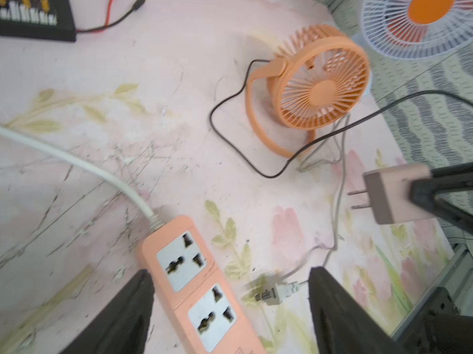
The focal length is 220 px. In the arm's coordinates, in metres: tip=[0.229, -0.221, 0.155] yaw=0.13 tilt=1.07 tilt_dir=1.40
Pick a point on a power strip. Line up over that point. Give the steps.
Power strip: at (194, 292)
Going straight down, the gripper lands at: (167, 286)
Error right in the image ≈ 0.022 m
Error up in the image ≈ -0.003 m
Image right, in the arm's axes = (cos(yaw), sin(yaw)) = (cos(0.13), sin(0.13)) = (0.992, 0.130)
Image up, in the arm's axes = (-sin(yaw), cos(yaw)) = (-0.130, 0.992)
Move = error right × image right + error up × image up = 0.022 × (0.992, 0.130) + (-0.003) × (-0.130, 0.992) = (0.022, 0.000) m
Target = tip + move = (0.229, -0.221) + (0.022, 0.000) = (0.251, -0.221) m
Distance to move = √(0.022² + 0.000²) = 0.022 m
Lined up already (within 0.02 m)? 0.022 ≥ 0.02, so no
